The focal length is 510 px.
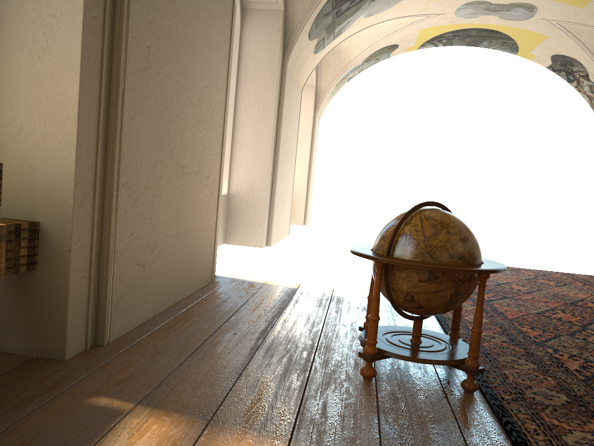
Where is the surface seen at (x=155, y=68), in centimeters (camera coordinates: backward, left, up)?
(-473, 130, 151)

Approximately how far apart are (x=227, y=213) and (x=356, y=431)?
8901 millimetres

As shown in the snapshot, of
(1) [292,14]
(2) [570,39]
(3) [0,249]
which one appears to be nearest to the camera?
(3) [0,249]

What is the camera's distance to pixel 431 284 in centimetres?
392

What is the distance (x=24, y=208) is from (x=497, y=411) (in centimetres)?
373

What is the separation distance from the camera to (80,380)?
3540 millimetres

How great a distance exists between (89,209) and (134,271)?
3.00ft

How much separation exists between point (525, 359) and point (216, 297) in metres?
3.53

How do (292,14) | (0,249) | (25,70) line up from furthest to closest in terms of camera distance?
(292,14) > (25,70) > (0,249)

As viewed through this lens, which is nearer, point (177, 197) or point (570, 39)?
point (177, 197)

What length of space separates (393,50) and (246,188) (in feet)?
36.3

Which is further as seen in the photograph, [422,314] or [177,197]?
[177,197]

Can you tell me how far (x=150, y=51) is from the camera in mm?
4589

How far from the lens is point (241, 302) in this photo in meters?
6.27

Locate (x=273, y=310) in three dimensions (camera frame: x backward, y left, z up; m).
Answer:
(-6.01, 0.27, -0.90)

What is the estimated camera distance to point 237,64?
37.2 feet

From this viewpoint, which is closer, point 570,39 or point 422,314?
point 422,314

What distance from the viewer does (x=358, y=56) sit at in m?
18.2

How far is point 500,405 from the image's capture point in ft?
12.2

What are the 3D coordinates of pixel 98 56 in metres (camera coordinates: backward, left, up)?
(-3.90, 1.51, 1.34)

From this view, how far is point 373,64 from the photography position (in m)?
20.4

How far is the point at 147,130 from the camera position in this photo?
15.4 feet

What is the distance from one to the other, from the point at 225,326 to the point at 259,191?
6.66 meters
